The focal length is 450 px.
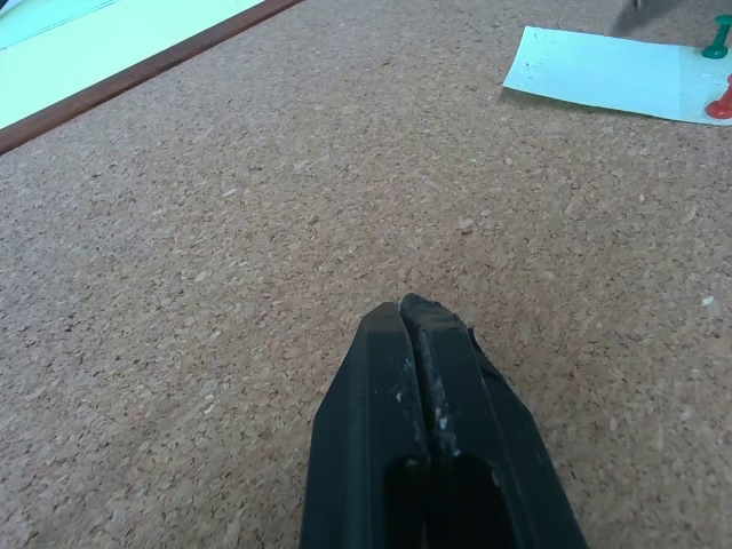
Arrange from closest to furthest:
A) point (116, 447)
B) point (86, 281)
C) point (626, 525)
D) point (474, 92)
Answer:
point (626, 525)
point (116, 447)
point (86, 281)
point (474, 92)

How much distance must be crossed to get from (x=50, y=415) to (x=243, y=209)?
0.244 ft

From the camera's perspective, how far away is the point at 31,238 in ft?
0.489

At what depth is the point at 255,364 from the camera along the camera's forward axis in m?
0.107

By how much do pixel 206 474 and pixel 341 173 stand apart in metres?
0.095

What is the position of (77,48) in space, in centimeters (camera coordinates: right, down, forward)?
(-17.8, -14.1, 27.6)

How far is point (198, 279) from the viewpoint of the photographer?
12.6 centimetres

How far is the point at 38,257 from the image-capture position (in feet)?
0.466

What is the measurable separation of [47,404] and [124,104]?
0.477 feet

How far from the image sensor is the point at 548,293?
108 mm

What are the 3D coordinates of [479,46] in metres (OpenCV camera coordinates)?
(0.048, -0.096, 0.188)

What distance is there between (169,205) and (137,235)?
0.014 metres

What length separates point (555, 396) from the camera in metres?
0.092

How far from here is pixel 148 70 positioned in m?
0.219

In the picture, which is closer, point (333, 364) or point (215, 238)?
point (333, 364)

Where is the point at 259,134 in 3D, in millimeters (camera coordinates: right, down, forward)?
(-40, -53, 169)

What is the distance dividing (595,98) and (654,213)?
0.185ft

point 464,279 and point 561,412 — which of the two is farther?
point 464,279

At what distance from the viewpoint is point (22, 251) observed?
14.6cm

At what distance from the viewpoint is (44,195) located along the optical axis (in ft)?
0.537

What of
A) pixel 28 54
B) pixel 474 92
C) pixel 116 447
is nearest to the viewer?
pixel 116 447

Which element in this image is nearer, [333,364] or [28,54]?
[333,364]
